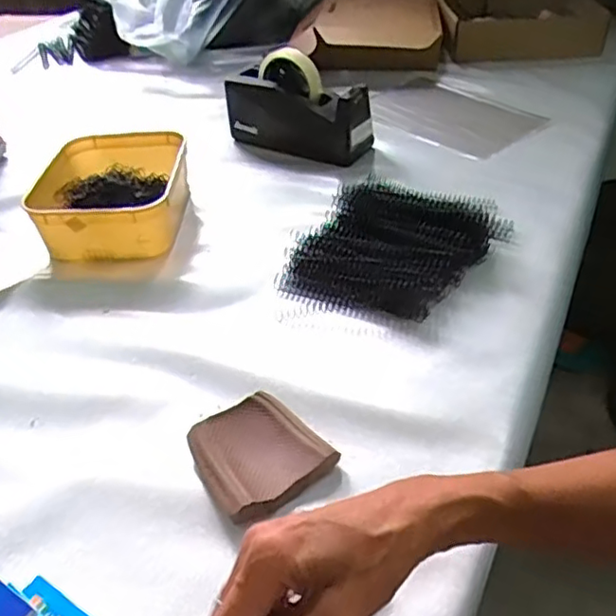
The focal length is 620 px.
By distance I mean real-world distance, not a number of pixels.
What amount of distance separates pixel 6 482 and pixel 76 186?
40.3 cm

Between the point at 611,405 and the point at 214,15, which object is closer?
the point at 214,15

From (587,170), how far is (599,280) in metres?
0.817

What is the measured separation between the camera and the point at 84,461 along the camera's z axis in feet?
1.552

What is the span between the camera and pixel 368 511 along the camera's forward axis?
0.286 metres

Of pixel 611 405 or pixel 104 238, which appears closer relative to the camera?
pixel 104 238

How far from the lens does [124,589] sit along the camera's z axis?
0.392m

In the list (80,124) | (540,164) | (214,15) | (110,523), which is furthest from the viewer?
(214,15)

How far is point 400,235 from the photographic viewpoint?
25.23 inches

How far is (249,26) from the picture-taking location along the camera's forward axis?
4.006 feet

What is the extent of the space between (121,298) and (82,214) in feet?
0.341

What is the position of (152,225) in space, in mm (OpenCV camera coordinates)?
(-167, -89, 663)

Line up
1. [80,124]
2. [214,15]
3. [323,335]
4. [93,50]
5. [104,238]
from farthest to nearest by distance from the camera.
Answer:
[93,50] > [214,15] > [80,124] > [104,238] > [323,335]

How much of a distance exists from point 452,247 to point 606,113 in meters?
0.508

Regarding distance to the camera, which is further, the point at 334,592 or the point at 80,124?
the point at 80,124

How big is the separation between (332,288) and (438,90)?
60.5 centimetres

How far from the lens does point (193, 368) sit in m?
0.545

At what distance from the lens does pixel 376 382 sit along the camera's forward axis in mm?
514

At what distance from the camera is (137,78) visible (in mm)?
1149

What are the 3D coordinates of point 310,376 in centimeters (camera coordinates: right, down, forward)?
(0.2, 5.8, 52.4)

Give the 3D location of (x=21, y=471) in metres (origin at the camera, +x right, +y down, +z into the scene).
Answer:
(-0.216, 0.123, 0.466)

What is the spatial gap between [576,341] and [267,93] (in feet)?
3.998

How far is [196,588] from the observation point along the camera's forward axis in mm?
388
